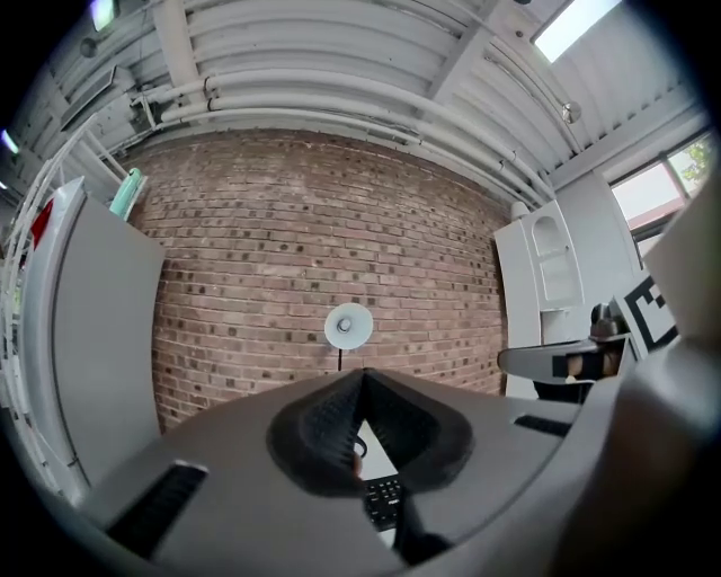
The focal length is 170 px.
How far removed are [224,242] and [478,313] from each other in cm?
154.6

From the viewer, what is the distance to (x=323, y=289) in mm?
780

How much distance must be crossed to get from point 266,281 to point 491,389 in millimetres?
1600

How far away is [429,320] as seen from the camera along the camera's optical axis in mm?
902

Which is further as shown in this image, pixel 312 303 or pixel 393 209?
pixel 393 209

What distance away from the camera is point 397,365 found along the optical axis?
805 mm

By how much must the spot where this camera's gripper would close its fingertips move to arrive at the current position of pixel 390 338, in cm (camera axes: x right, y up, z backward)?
(13.4, -19.7, -71.2)

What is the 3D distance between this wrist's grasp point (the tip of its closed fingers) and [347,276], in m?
0.724

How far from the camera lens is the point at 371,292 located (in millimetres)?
839

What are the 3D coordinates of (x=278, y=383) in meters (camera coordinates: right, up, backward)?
(-0.364, -0.419, -0.646)

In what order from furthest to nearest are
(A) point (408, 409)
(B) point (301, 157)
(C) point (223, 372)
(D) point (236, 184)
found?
(B) point (301, 157) > (D) point (236, 184) > (C) point (223, 372) > (A) point (408, 409)

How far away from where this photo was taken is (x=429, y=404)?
63 millimetres

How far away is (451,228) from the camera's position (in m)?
1.087

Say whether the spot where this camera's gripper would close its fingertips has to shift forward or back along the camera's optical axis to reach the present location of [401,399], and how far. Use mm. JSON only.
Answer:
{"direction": "back", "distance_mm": 38}

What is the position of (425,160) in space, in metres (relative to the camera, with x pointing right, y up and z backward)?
(0.532, 1.077, -1.183)

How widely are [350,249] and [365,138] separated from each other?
0.982 m

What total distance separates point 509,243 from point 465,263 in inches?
16.51

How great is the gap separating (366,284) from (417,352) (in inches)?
17.67

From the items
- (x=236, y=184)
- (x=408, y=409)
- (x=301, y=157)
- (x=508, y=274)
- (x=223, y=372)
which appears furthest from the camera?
(x=508, y=274)

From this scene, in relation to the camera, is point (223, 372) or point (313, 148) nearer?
point (223, 372)

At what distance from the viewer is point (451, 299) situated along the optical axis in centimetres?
97.1

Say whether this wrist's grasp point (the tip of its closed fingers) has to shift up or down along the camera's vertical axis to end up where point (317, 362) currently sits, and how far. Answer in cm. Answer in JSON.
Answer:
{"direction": "down", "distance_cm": 27.7}

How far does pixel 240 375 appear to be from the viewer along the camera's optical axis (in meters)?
0.606

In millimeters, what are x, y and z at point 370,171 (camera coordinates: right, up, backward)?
(53, 767, -988)

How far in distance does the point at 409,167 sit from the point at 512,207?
1.092 m

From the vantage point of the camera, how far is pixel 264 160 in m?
0.806

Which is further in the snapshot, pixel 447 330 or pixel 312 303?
pixel 447 330
